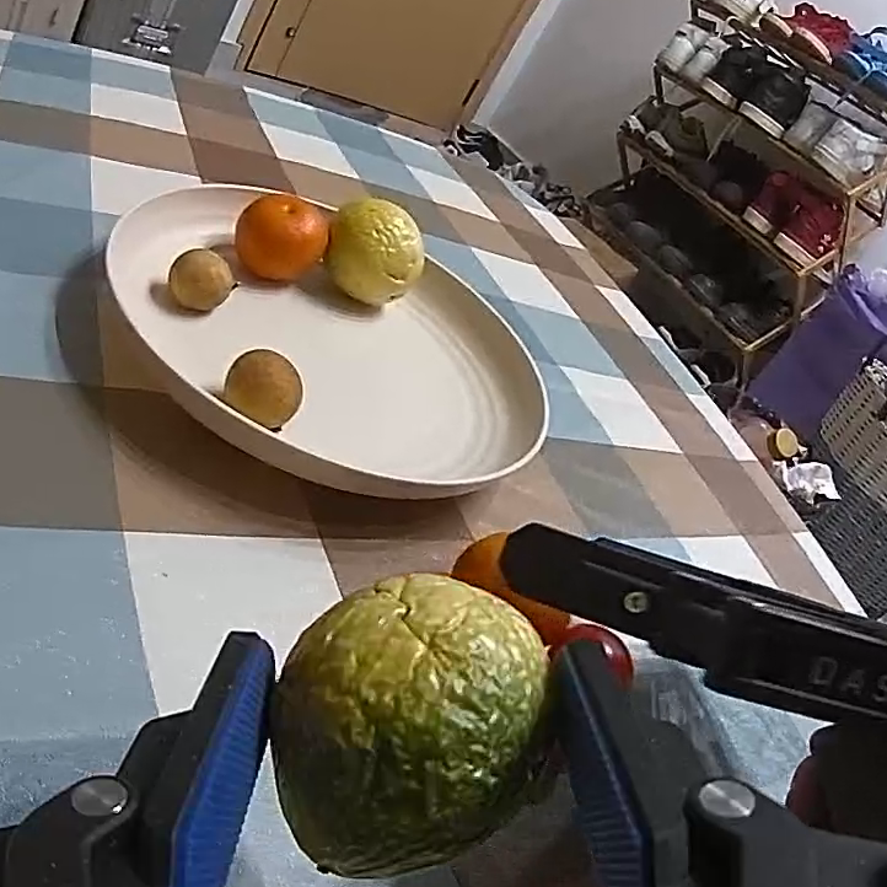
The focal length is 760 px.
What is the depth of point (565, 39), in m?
2.36
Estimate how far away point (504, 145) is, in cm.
253.0
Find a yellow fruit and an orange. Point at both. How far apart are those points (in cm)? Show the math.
Yellow fruit: pixel (374, 261), depth: about 34.3 cm
Orange: pixel (279, 232), depth: about 32.5 cm
Difference across the image: about 4.3 cm
Depth difference = 34.3 - 32.5 = 1.8 cm
Distance = sqrt(difference across the image^2 + depth difference^2) = sqrt(4.3^2 + 1.8^2) = 4.7 cm
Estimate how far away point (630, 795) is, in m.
0.08
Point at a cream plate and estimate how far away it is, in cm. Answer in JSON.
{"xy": [422, 393], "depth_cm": 33.8}
